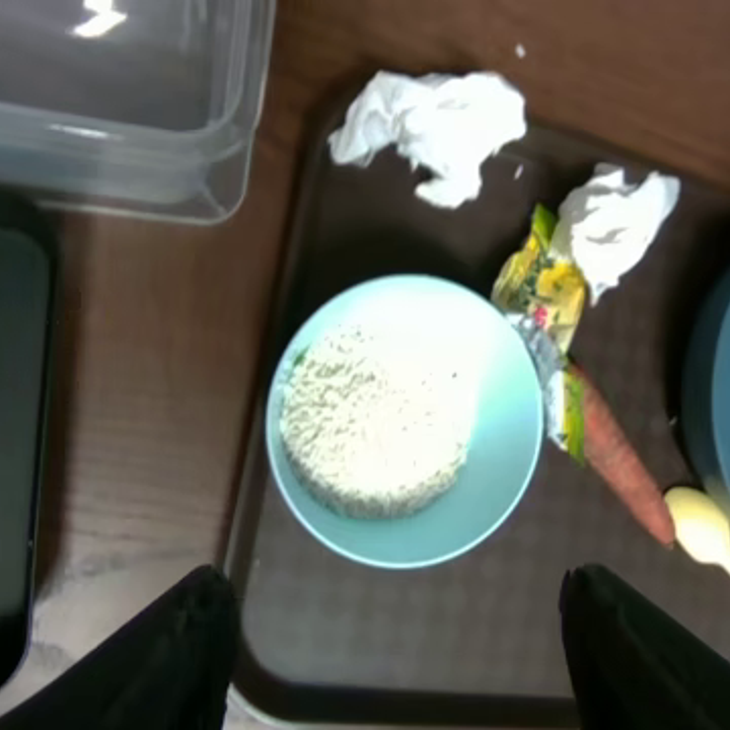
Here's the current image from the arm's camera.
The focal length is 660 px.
the yellow spoon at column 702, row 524 left or right of hand: Right
forward gap from the fingertips along the gripper's axis to the yellow spoon: 0.213 meters
lateral correction for the carrot: Right
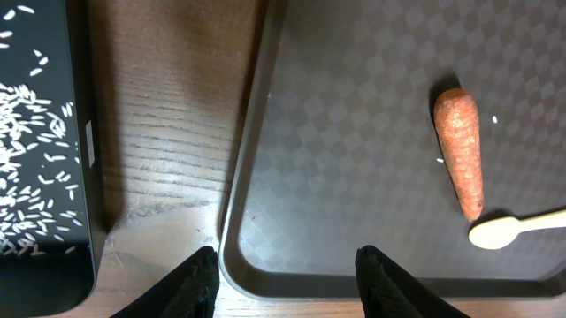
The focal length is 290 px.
the pale yellow spoon left or right of hand: Right
forward gap from the fingertips along the gripper's axis to the pale yellow spoon: 0.138 meters
lateral correction for the carrot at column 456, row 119: Right
